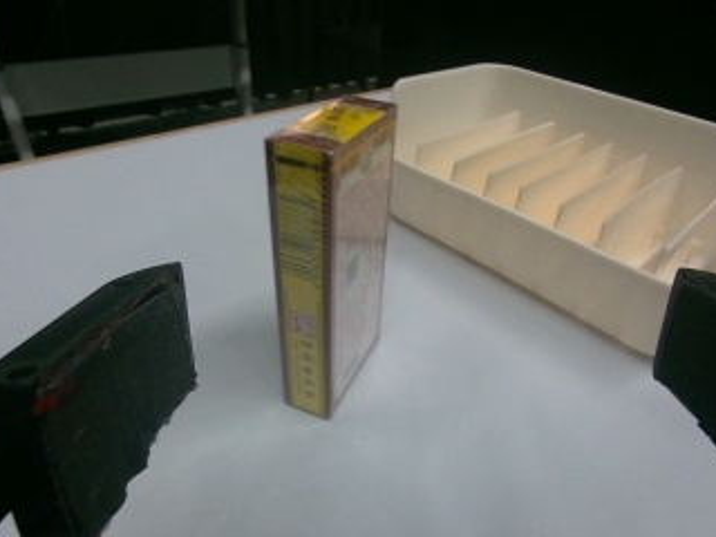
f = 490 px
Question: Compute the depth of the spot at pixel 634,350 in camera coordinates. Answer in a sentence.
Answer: The spot at pixel 634,350 lies at roughly 256 mm from the camera.

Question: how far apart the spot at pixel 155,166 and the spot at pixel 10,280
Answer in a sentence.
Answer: In the real scene, the spot at pixel 155,166 and the spot at pixel 10,280 are separated by 161 mm, point to point.

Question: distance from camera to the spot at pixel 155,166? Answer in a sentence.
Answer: The spot at pixel 155,166 is at a depth of 409 mm.

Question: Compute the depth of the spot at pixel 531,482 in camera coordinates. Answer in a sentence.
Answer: Seen from the camera, the spot at pixel 531,482 lies at a depth of 193 mm.

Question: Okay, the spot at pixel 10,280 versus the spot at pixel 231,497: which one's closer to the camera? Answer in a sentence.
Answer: Between the spot at pixel 10,280 and the spot at pixel 231,497, the one that comes first in depth is the spot at pixel 231,497.

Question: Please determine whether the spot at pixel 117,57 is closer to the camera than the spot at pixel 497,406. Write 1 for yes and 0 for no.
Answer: 0

